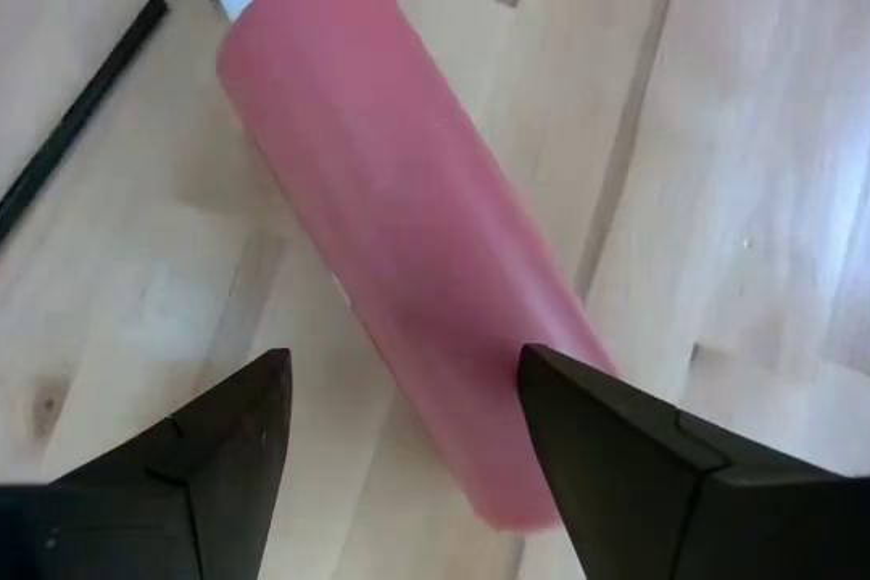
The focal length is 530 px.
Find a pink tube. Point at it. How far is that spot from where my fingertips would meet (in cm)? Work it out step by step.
Where the fingertips would meet: at (419, 379), depth ≈ 10.9 cm
Pink tube: at (397, 187), depth ≈ 12.5 cm
Ahead = object depth - fingertip depth = 12.5 - 10.9 = 1.6 cm
Right of the fingertips ≈ -0.4 cm
Down from the fingertips ≈ -4.3 cm
Straight-line distance = √(ahead² + right² + down²) = √(1.6² + (-0.4)² + (-4.3)²) = 4.6 cm
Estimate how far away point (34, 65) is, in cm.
15.3
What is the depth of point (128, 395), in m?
0.15
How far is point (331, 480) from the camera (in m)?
0.15
